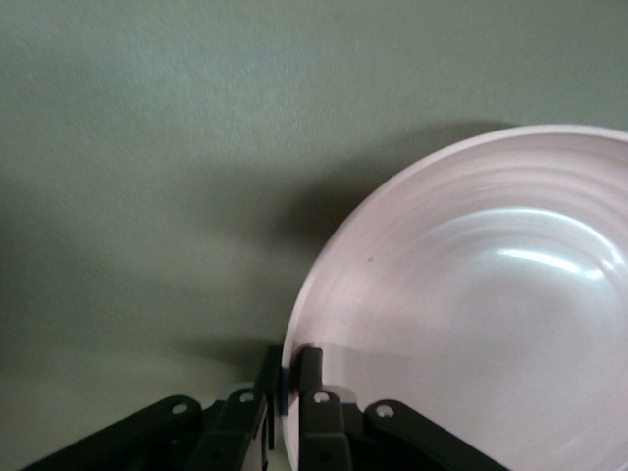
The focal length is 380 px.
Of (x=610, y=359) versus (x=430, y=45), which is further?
(x=610, y=359)

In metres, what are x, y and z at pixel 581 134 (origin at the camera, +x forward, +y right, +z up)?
(0.128, 0.090, 0.036)

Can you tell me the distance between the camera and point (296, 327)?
0.14 m

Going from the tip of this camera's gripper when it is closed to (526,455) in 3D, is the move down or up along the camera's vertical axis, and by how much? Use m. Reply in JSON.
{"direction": "down", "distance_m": 0.037}

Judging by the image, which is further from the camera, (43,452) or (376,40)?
(43,452)

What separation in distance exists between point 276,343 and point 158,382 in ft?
0.19

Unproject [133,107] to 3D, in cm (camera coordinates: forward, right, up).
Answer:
(14.5, -7.0, 5.1)

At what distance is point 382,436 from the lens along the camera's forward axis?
104 mm

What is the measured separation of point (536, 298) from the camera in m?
0.16

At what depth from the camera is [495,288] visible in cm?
15.9

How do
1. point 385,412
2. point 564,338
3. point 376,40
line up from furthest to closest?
point 564,338
point 376,40
point 385,412

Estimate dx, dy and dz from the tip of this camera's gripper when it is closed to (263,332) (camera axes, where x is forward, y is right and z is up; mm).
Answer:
(2, -13, 22)

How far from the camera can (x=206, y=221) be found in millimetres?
155

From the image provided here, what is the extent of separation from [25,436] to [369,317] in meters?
0.17

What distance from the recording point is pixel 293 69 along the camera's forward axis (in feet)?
0.47

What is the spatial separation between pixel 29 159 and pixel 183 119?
0.210ft

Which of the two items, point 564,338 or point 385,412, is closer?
point 385,412

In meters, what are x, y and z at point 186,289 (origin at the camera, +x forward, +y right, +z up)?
(0.162, -0.056, -0.021)

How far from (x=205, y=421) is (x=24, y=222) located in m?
0.12

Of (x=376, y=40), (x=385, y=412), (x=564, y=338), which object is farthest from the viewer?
(x=564, y=338)

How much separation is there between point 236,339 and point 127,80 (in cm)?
11.3

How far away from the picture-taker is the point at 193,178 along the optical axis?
151 millimetres

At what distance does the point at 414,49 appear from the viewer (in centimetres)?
14.0

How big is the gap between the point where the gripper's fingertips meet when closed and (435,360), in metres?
0.06

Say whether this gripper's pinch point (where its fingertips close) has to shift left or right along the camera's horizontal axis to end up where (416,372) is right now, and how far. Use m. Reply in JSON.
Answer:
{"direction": "right", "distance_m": 0.055}

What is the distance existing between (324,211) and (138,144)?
0.08 meters

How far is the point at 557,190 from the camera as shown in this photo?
144 mm
